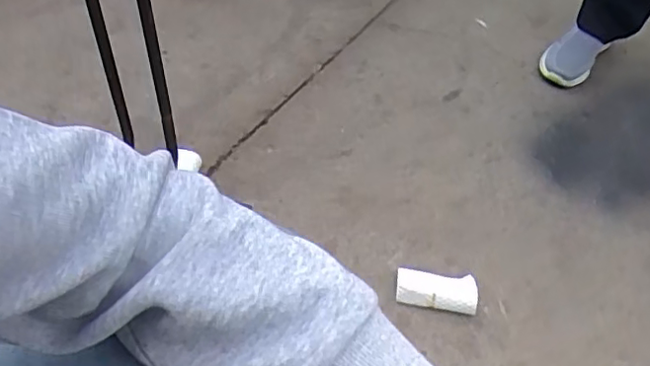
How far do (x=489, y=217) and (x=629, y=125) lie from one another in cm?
44.4

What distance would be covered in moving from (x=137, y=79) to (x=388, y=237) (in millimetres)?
632

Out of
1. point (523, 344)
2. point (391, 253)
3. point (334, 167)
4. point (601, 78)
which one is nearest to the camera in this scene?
point (523, 344)

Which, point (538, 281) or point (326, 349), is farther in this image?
point (538, 281)

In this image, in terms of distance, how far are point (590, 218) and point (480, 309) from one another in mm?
310

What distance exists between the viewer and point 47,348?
334 millimetres

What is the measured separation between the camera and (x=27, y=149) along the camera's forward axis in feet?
0.910

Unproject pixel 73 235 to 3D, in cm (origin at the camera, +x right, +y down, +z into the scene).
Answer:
(-11.6, 2.4, 28.3)

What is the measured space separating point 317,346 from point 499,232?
2.946 feet

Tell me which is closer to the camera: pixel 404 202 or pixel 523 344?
pixel 523 344

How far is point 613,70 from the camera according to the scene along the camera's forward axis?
4.695 feet

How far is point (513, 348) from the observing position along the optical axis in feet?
3.205

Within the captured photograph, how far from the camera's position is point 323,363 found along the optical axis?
0.294 m

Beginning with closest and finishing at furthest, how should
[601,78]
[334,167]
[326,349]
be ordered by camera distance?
[326,349] < [334,167] < [601,78]

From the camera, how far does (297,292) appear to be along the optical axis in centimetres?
30.0

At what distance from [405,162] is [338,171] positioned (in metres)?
0.138

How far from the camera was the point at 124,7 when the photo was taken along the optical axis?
1.175 metres

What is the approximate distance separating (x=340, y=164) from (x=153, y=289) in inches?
36.83

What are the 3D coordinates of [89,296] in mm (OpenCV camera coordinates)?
(-116, 56, 303)

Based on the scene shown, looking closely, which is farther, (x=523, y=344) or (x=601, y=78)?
(x=601, y=78)

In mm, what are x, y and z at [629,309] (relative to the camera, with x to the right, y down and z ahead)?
(505, 209, 1032)

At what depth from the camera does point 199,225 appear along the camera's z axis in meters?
0.301

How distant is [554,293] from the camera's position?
3.448 ft
